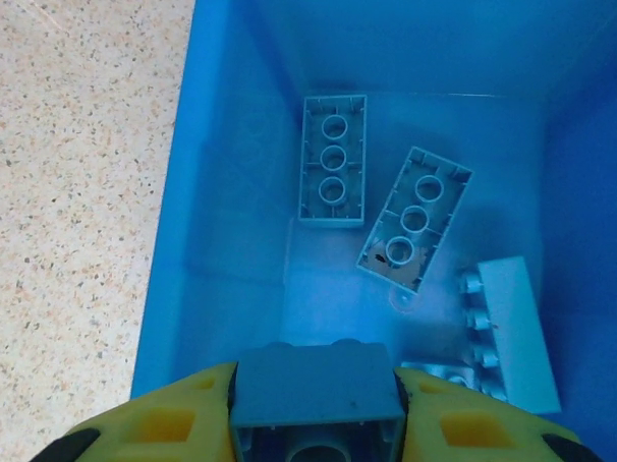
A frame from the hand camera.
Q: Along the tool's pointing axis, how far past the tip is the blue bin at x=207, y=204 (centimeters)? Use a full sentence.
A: The forward distance from the fingertips along the gripper's pointing direction to the blue bin is 4.3 cm.
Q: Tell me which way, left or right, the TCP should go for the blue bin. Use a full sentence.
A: To center on the blue bin, the arm must translate left.
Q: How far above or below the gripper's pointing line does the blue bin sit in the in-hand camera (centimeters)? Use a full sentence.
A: In the end effector frame, the vertical misalignment between the approach axis and the blue bin is 3.0 cm up.
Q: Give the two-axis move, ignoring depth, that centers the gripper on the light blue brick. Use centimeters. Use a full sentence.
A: Relative to where the gripper currently aims, the light blue brick lies 0.1 cm to the left and 1.5 cm up.
